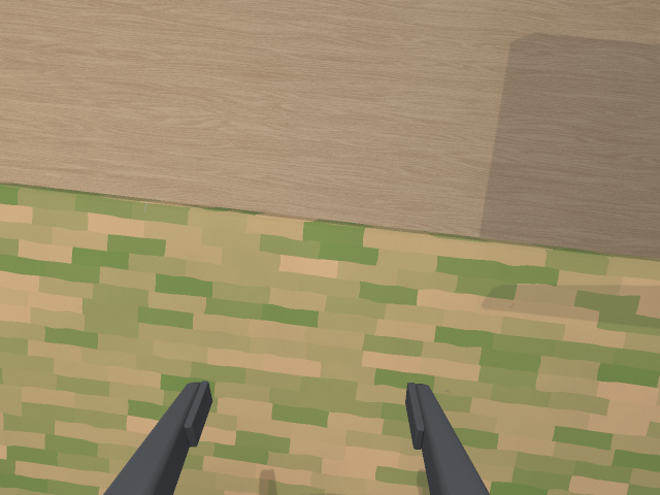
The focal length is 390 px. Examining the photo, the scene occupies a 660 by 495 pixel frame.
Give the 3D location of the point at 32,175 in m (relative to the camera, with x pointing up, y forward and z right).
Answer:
(0.197, 1.083, -0.818)

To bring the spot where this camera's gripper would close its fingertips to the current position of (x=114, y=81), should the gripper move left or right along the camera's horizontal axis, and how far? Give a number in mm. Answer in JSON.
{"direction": "left", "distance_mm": 561}

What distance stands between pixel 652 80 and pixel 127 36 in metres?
1.334

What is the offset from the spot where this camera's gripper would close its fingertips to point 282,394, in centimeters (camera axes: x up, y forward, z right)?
(-2.4, 6.3, -1.6)

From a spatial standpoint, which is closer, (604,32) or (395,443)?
(395,443)

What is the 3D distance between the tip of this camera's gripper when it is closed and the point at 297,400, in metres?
0.069

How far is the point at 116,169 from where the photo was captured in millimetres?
1069

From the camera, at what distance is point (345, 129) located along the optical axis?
3.367 feet

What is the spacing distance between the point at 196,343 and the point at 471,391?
0.434 ft

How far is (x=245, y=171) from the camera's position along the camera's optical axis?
105.2 cm

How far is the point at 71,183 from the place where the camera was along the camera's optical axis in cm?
108.0

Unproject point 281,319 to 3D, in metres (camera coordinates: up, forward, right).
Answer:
(-0.034, 0.185, -0.023)

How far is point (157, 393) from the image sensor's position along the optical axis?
0.193 metres

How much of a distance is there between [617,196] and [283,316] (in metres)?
1.136

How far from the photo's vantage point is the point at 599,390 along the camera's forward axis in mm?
182

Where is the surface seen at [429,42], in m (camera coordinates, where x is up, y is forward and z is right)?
(0.515, 0.991, 0.250)

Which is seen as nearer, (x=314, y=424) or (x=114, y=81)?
(x=314, y=424)

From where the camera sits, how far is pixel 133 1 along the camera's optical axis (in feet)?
3.328

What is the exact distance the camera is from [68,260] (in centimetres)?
18.7

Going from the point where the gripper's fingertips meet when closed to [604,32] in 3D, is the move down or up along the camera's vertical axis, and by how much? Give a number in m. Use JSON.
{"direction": "up", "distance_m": 0.575}

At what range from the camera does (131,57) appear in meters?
1.031

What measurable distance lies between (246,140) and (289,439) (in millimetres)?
951

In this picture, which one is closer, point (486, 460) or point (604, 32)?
point (486, 460)

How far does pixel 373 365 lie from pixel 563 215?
1.034 meters

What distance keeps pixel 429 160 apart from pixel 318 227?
0.913 meters
